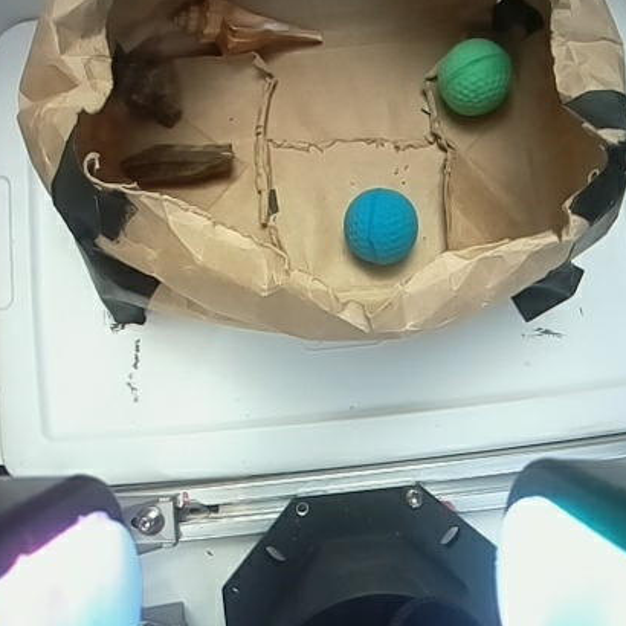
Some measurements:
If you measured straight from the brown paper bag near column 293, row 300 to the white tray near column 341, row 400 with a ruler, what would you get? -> approx 5.2 in
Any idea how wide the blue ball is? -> 1.5 in or so.
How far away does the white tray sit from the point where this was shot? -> That's 11.2 in.
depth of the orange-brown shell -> Maybe 11.2 in.
